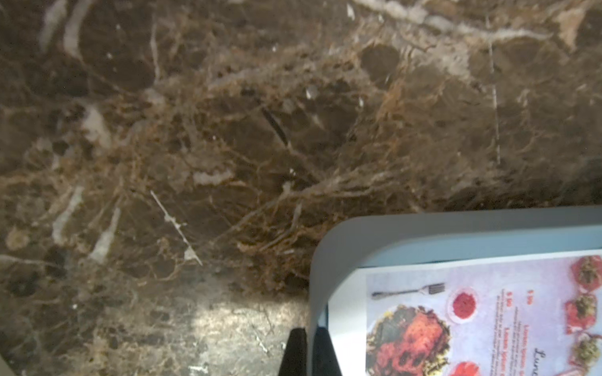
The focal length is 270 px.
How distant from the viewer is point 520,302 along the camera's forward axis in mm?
115

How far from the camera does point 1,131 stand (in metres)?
0.102

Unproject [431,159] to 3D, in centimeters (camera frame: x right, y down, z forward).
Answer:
(5.7, -1.1, 11.5)

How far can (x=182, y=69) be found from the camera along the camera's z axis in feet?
0.341

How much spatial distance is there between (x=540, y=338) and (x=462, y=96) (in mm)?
110

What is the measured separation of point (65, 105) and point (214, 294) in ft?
0.293

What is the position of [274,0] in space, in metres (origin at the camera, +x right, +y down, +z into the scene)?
(-0.010, -0.067, 0.103)

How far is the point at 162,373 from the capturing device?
0.119 m

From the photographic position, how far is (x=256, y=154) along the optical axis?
0.360ft

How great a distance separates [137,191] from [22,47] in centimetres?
6.1

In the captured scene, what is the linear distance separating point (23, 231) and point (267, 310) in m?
0.101

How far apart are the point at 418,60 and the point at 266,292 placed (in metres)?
0.113

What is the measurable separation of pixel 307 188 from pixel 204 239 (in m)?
0.048

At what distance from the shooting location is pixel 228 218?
0.368ft

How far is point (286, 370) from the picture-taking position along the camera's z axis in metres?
0.073

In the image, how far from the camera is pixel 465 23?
109 millimetres

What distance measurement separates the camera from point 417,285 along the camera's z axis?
109 mm

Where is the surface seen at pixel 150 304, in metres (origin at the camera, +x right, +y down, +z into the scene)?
(-0.064, 0.047, 0.115)
